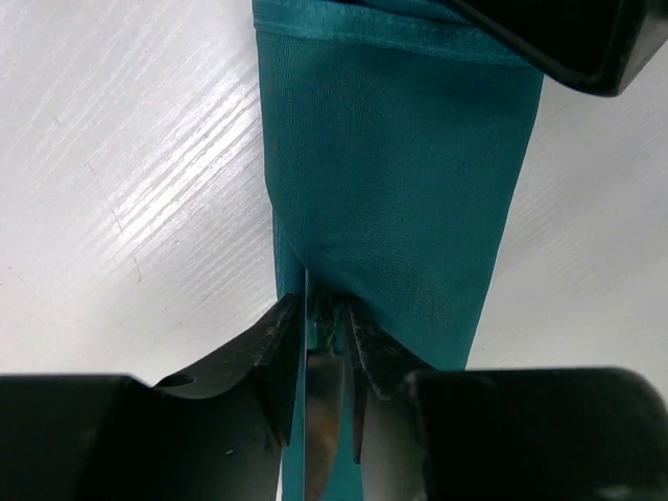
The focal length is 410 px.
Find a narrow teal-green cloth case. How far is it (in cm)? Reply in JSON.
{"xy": [400, 114], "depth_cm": 13.0}
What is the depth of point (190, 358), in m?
0.188
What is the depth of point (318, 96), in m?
0.124
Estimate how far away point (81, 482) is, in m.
0.029
